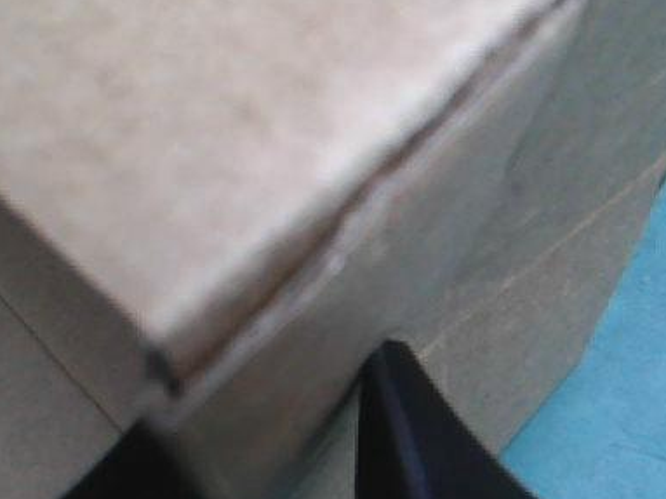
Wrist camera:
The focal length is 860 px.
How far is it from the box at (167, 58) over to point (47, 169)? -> 16mm
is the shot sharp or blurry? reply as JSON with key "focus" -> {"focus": "blurry"}
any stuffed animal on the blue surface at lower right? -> no, none visible
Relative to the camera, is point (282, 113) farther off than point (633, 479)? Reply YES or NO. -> NO
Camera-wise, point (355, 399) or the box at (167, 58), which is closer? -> the box at (167, 58)
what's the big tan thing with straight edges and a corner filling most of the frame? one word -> box
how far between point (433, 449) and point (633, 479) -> 152mm
